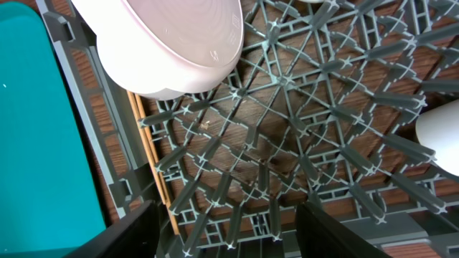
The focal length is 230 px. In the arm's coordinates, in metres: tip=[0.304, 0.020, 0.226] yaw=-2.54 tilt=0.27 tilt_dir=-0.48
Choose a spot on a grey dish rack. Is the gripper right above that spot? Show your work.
Grey dish rack: pixel (287, 129)
Going straight down, the gripper lands at: (250, 122)
Error right in the image ~ 0.050 m
Error up in the image ~ -0.007 m
Image right, in the arm's axes = (cos(yaw), sin(yaw)) = (cos(-2.54), sin(-2.54)) = (-0.824, -0.566)
Image up, in the arm's axes = (-sin(yaw), cos(yaw)) = (0.566, -0.824)
Move = error right * image right + error up * image up = 0.050 * (-0.824, -0.566) + (-0.007) * (0.566, -0.824) = (-0.045, -0.023) m
Goal = tip + move = (0.304, 0.020) + (-0.045, -0.023) = (0.259, -0.003) m
Distance to move = sqrt((-0.045)**2 + (-0.023)**2) = 0.051 m
Lined up (within 0.02 m)? 0.051 >= 0.02, so no
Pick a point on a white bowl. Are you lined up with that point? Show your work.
White bowl: pixel (172, 43)
Going straight down, the gripper lands at: (250, 122)
Error right in the image ~ -0.050 m
Error up in the image ~ 0.079 m
Image right, in the arm's axes = (cos(yaw), sin(yaw)) = (cos(-2.54), sin(-2.54)) = (-0.824, -0.566)
Image up, in the arm's axes = (-sin(yaw), cos(yaw)) = (0.566, -0.824)
Move = error right * image right + error up * image up = -0.050 * (-0.824, -0.566) + 0.079 * (0.566, -0.824) = (0.086, -0.037) m
Goal = tip + move = (0.304, 0.020) + (0.086, -0.037) = (0.390, -0.017) m
Distance to move = sqrt(0.086**2 + (-0.037)**2) = 0.094 m
Lined up (within 0.02 m)? 0.094 >= 0.02, so no
